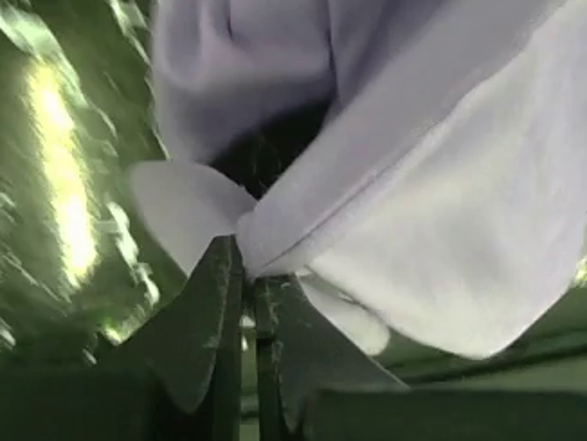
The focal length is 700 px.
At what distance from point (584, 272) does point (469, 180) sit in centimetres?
11.7

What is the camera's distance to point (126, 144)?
0.336 meters

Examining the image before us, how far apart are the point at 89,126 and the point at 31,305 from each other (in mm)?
96

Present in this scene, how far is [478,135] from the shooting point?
1.023 ft

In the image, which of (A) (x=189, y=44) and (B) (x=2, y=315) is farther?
(B) (x=2, y=315)

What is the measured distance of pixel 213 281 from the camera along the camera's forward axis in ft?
0.390

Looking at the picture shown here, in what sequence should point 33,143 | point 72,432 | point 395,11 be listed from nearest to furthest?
point 72,432
point 395,11
point 33,143

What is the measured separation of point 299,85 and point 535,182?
0.117 m

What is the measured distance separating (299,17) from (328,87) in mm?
37

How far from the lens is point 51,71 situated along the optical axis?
1.056 ft

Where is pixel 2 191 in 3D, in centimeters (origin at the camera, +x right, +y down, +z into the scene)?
(-14.1, -1.4, 33.4)

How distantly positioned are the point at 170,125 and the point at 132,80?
2.8 centimetres

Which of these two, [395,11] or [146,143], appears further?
[146,143]

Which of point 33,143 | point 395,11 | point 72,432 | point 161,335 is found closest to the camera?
point 72,432

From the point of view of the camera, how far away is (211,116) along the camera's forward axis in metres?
0.327

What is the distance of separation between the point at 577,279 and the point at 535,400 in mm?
382

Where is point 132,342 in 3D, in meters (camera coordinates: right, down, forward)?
(-0.022, 0.016, 0.094)

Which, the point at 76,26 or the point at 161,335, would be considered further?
the point at 76,26

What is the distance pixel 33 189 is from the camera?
33.5 centimetres

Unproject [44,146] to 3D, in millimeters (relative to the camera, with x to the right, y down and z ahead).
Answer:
(-120, -36, 331)

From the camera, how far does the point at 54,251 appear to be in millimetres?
345

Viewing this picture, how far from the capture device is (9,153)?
1.081 feet

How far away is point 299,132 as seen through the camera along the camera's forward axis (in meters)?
0.339
